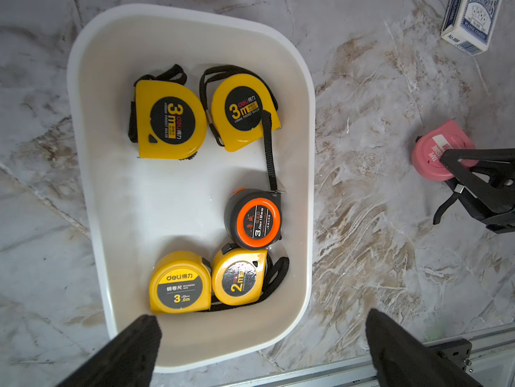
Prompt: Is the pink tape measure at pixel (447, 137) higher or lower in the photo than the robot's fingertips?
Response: higher

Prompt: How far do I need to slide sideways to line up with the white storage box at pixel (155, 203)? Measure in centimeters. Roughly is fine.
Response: 10 centimeters left

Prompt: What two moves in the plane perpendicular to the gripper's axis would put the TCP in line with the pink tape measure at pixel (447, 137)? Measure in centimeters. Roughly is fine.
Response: 23 centimeters right, then 3 centimeters up

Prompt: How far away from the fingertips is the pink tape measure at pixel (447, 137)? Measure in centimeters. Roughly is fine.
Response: 31 centimeters

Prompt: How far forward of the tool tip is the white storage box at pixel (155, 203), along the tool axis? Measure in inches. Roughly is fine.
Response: 5 inches

